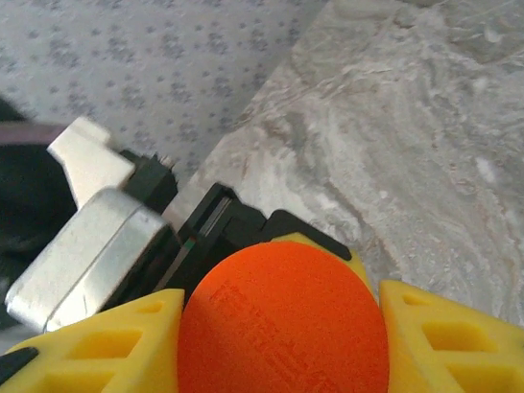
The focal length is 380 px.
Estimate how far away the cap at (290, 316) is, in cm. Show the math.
Physical span ≈ 4.3 cm
Edge pixels: (182, 316), (381, 316)
Span in the image = 381 - 182 = 199 px
Depth = focal length × physical span / span in the image = 380 × 4.3 / 199 = 8.2 cm
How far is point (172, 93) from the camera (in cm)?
70.5
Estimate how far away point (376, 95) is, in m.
0.531
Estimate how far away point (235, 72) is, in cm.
75.2
